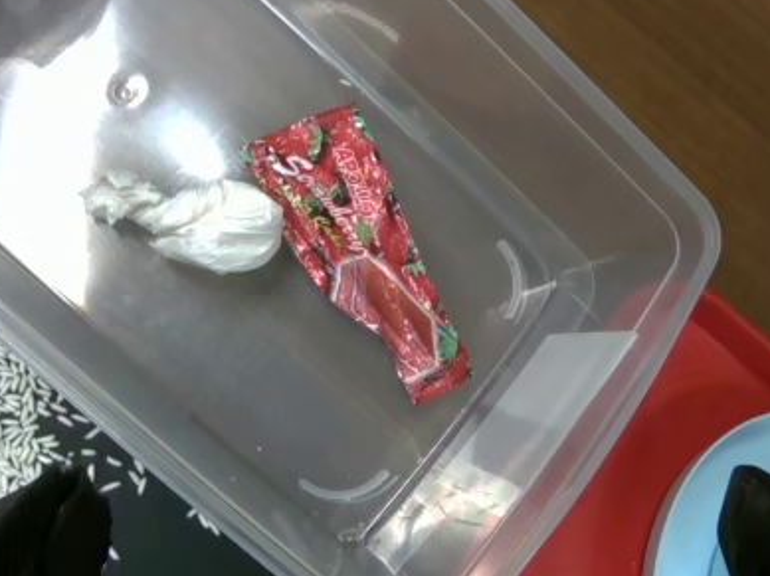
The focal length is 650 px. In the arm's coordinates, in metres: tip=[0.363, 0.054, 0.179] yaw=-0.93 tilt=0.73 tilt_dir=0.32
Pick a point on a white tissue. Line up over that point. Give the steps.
White tissue: pixel (212, 224)
Spot straight below the gripper: (290, 450)
Gap right in the image: about -0.037 m
Gap up in the image: about 0.085 m
Image right, in the arm's axes = (cos(yaw), sin(yaw)) = (cos(-0.93), sin(-0.93)) = (0.598, -0.802)
Image up, in the arm's axes = (-sin(yaw), cos(yaw)) = (0.802, 0.598)
Move = gap right * image right + gap up * image up = -0.037 * (0.598, -0.802) + 0.085 * (0.802, 0.598) = (0.046, 0.081) m
New position = tip + move = (0.363, 0.054) + (0.046, 0.081) = (0.409, 0.135) m
Distance to move = sqrt(0.046^2 + 0.081^2) = 0.093 m
Lined up already (within 0.02 m)? 0.093 >= 0.02, so no
